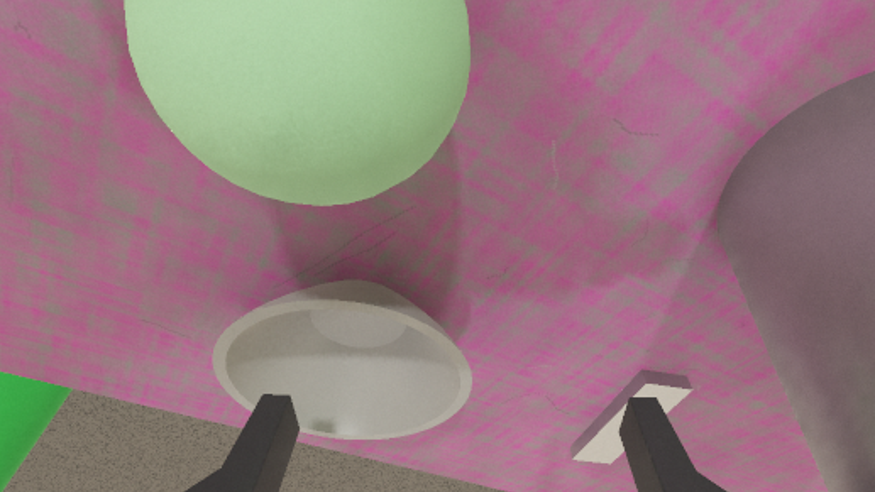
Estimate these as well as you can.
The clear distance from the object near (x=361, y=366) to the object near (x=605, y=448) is 85 mm.
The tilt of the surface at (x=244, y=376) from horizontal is 60 deg.
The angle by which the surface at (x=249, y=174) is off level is 27 deg.
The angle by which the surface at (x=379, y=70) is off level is 37 deg.
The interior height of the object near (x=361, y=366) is 27 mm.
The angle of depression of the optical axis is 47 deg.
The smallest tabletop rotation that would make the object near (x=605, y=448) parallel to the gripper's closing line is 76 deg.
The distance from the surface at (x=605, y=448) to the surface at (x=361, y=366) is 141 mm.
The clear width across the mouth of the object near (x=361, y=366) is 77 mm.
